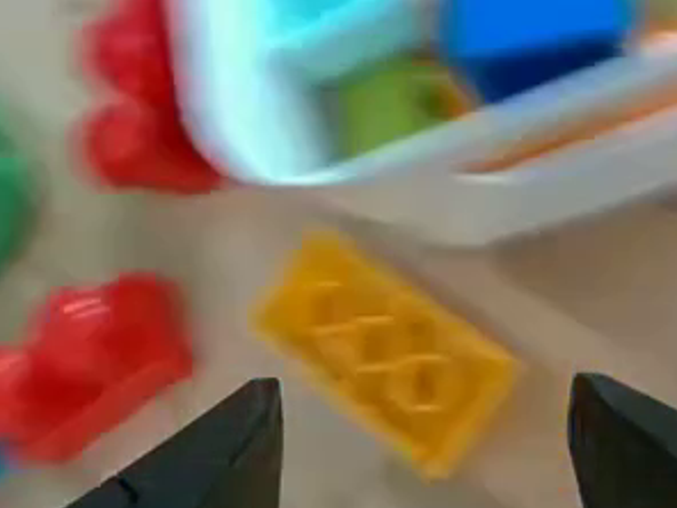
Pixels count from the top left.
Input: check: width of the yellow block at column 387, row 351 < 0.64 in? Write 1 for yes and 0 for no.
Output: 0
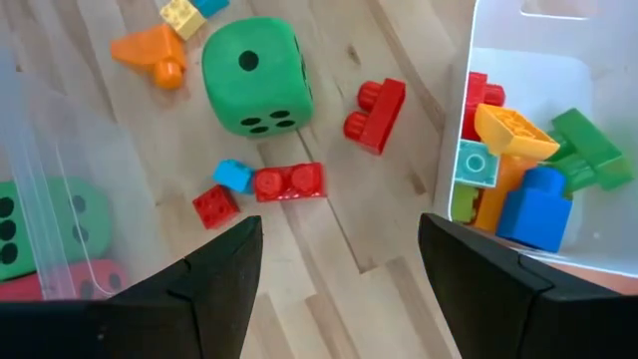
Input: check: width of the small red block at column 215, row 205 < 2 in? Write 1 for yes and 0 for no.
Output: 1
